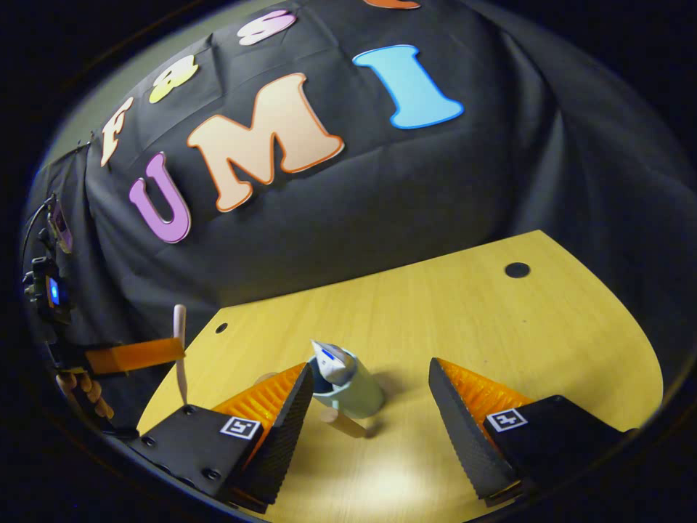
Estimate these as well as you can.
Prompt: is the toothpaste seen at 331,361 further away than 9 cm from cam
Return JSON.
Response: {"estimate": true}

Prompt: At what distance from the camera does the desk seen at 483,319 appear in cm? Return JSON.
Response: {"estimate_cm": 32.1}

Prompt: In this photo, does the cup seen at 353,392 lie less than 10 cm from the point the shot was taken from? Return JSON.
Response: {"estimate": false}

